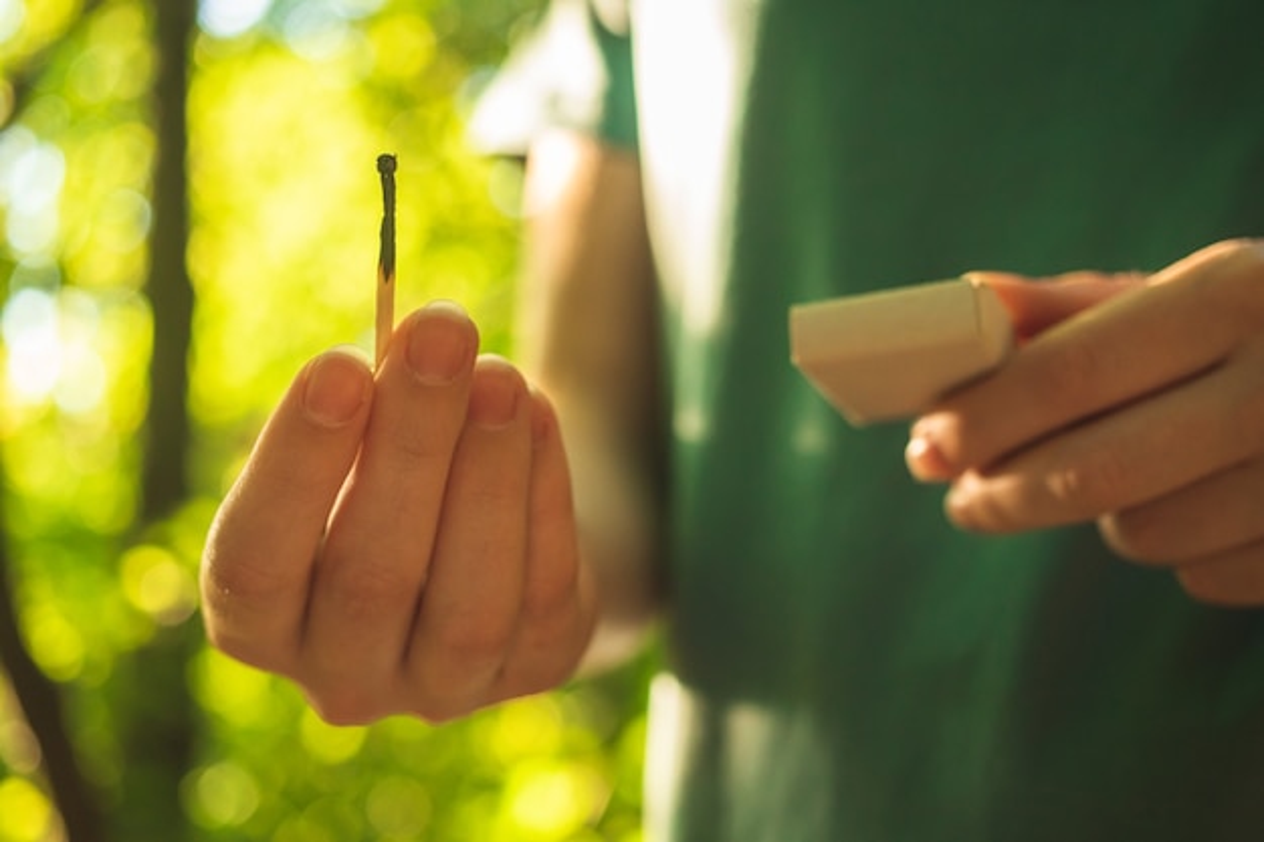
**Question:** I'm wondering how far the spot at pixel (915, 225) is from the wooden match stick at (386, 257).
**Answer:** 0.218 meters

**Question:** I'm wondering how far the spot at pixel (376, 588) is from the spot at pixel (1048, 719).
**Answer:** 0.187 meters

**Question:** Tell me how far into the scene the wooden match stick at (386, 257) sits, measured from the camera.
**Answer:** 0.394 meters

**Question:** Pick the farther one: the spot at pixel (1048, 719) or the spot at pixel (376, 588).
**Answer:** The spot at pixel (1048, 719)

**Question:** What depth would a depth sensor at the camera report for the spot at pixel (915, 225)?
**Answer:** 0.575 meters

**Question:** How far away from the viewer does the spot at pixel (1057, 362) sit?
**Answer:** 0.468 meters

